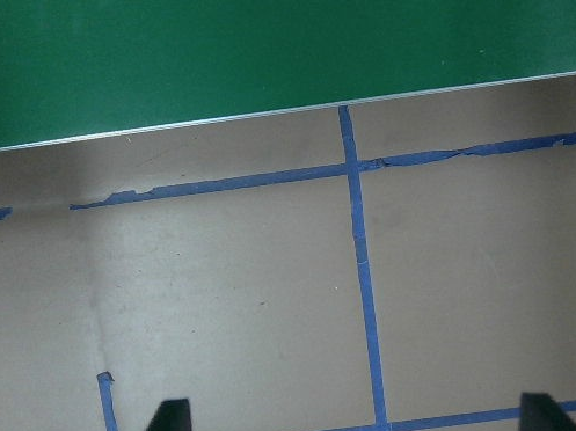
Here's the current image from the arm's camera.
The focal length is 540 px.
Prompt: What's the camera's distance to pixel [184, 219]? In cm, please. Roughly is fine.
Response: 48

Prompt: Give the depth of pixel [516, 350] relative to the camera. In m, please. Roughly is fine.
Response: 0.48

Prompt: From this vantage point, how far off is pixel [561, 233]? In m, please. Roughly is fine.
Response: 0.46

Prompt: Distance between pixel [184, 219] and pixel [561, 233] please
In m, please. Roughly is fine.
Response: 0.33

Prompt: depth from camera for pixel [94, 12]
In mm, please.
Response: 394

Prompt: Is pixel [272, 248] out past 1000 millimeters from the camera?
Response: no

